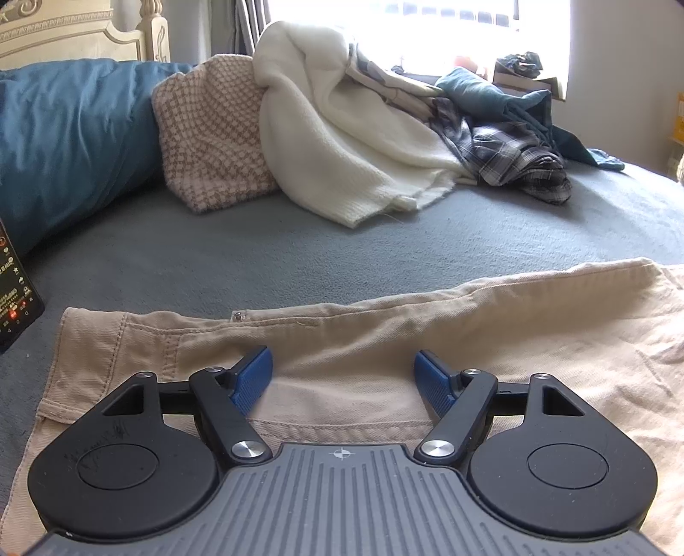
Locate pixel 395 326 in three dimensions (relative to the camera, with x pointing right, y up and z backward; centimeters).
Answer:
(2.7, -2.3, -16.3)

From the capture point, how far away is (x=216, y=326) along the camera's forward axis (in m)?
0.159

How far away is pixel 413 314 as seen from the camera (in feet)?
0.547

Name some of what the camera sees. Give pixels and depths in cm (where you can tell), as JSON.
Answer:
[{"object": "white sweater", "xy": [342, 140]}, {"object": "grey-blue bed cover", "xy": [299, 256], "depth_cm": 25.6}, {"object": "phone", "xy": [12, 295]}, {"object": "plaid shirt", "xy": [513, 149], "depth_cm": 34.6}, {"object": "blue duvet", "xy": [64, 140]}]

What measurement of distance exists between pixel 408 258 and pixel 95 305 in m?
0.262

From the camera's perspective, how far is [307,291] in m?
0.220

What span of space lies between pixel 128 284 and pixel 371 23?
7.584 feet

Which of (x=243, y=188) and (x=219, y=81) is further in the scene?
(x=219, y=81)

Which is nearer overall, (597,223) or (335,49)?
(597,223)

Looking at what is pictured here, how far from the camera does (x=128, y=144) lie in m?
0.336

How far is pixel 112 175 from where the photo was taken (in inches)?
12.99

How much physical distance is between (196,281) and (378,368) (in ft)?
0.528

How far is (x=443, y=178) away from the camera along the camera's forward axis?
36.4 cm

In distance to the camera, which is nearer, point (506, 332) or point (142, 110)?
point (506, 332)

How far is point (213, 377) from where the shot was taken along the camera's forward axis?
97 millimetres

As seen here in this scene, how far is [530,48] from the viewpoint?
1.395 meters

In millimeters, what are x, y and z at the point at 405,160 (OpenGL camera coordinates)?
(79, 152, -379)

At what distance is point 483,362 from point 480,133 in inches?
14.64
